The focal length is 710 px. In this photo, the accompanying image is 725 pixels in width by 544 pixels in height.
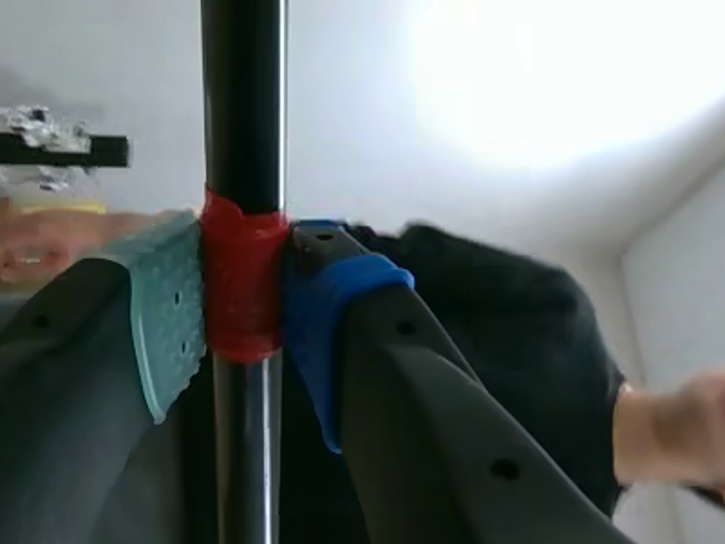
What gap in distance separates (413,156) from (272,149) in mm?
2012

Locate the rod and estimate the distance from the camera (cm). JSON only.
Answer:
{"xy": [243, 28], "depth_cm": 10.1}

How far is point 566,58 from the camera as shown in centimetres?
178.4

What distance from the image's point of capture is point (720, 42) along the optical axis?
1785mm

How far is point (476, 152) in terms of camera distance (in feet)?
6.93

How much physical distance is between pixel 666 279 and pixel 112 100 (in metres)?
1.99

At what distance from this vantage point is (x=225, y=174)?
111 millimetres

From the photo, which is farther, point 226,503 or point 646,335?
point 646,335

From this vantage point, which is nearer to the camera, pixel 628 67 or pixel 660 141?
pixel 628 67

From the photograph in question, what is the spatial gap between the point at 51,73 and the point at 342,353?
1.80 m

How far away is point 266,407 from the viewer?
0.425 feet

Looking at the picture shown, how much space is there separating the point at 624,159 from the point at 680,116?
0.729 feet

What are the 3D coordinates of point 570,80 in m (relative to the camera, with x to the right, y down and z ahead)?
(0.542, -0.503, 1.859)

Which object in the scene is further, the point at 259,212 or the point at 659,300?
the point at 659,300

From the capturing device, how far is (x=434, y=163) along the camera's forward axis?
2136mm

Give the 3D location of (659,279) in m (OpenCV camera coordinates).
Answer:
(1.076, 0.023, 2.657)

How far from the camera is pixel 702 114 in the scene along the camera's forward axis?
2057 millimetres

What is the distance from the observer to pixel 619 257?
2.91 m
